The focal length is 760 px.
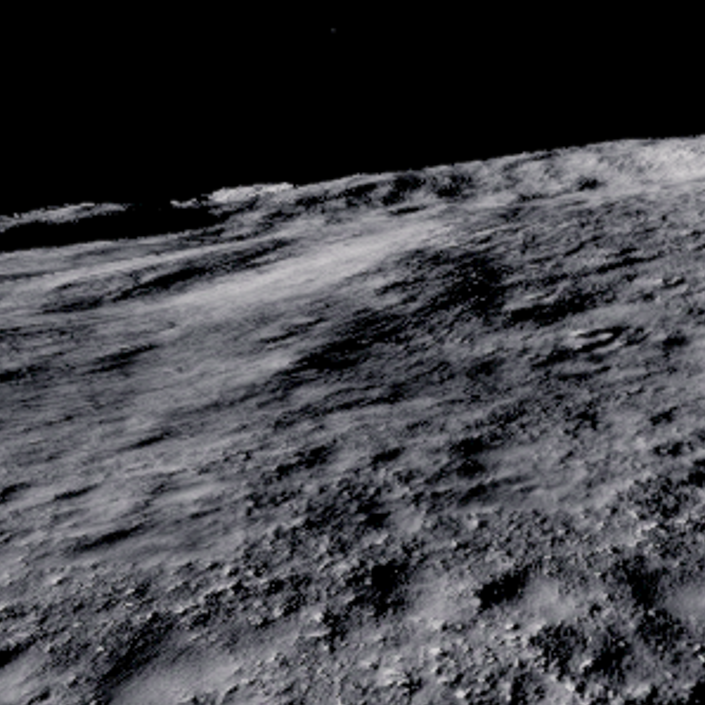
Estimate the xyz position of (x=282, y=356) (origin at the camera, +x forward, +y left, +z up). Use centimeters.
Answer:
(1830, 171, -1)

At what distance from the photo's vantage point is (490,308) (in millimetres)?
21063

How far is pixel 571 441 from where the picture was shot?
1067cm

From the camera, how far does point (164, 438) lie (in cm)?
1241

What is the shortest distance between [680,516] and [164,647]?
5109 millimetres

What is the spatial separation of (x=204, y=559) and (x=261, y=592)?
1000 millimetres

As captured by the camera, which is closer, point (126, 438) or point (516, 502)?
point (516, 502)

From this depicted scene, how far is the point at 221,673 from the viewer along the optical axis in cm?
564

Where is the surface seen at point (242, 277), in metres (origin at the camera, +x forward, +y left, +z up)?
(37.00, 5.47, 3.80)

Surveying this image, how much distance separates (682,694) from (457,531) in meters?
3.02

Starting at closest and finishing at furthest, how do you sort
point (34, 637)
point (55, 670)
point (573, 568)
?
1. point (55, 670)
2. point (34, 637)
3. point (573, 568)

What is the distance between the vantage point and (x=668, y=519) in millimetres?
7859

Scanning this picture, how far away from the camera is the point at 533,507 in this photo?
8416 millimetres

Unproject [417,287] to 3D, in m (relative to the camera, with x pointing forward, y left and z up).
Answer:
(24.96, -2.11, 2.24)

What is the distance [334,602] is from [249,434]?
5.96 metres

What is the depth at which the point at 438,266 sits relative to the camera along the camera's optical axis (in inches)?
1122

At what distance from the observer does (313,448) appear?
11180mm

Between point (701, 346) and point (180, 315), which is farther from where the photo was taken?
point (180, 315)

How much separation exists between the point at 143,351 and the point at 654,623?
653 inches

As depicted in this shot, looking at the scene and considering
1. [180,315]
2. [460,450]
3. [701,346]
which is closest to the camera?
[460,450]

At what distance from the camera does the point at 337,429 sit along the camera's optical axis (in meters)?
12.2

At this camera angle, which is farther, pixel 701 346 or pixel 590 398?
pixel 701 346

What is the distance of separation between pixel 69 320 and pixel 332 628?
25550 mm
